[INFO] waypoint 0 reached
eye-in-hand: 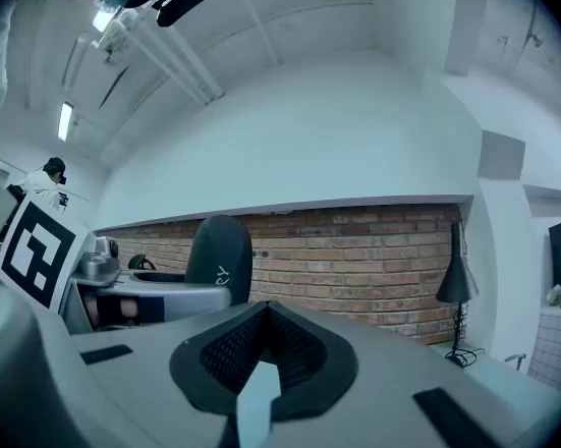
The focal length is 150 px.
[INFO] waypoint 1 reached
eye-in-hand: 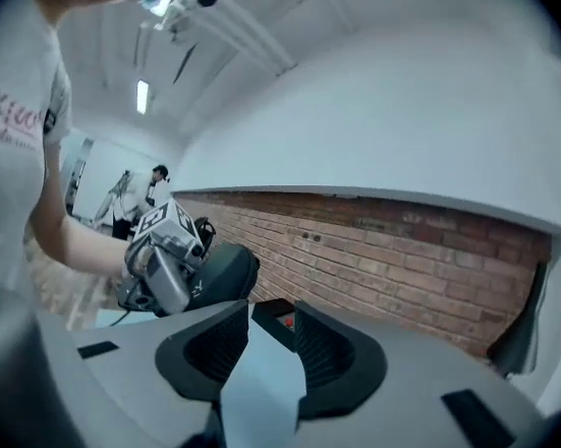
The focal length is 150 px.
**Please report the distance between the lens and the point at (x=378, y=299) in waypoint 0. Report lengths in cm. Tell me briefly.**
Maybe 59.1cm.

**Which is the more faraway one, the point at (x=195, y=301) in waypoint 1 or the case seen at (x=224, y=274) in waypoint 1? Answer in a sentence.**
The case seen at (x=224, y=274) in waypoint 1 is farther.

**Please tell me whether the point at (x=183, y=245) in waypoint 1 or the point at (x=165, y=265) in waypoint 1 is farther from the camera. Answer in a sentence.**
The point at (x=183, y=245) in waypoint 1 is further.

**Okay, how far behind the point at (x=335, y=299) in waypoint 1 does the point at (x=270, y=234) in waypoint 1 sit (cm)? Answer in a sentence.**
The gap is 37.0cm.

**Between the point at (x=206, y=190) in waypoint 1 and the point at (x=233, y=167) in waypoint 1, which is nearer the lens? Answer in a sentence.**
The point at (x=233, y=167) in waypoint 1 is the nearer one.

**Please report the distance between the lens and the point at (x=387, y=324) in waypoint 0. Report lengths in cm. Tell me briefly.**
Somewhere near 54.1cm.

